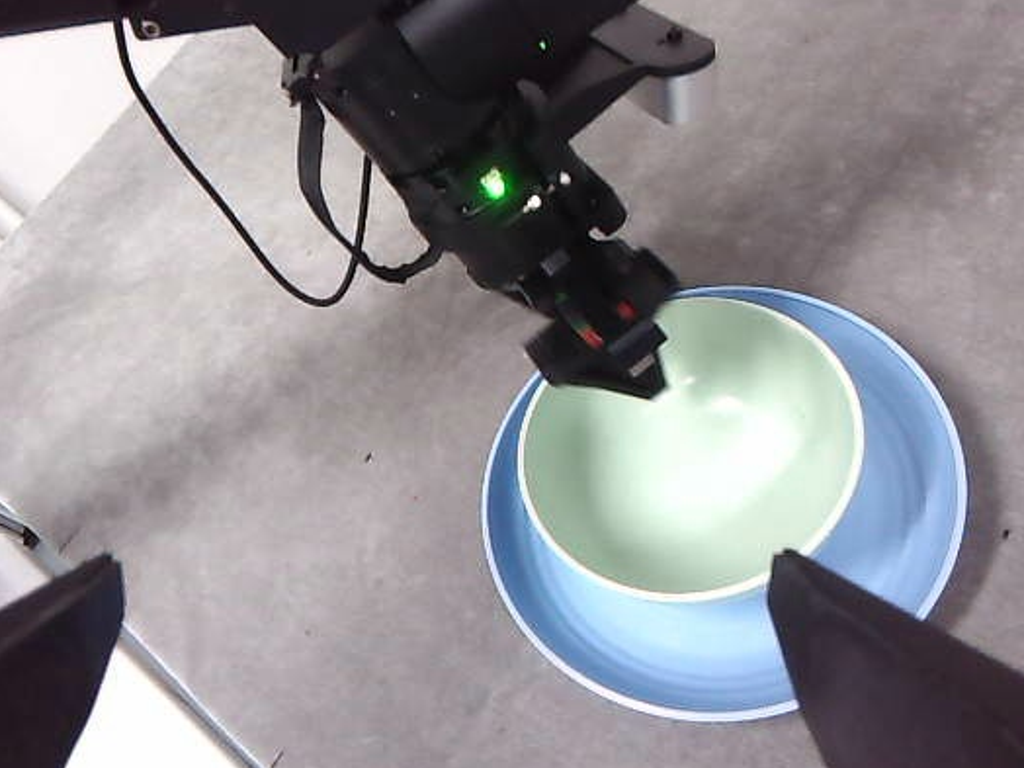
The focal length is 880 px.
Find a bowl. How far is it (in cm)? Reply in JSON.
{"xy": [696, 440], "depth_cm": 40.6}
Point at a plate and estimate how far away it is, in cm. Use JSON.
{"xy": [907, 548], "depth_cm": 34.5}
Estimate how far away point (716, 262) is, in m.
0.458
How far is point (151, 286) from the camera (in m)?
0.652
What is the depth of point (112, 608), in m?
0.121
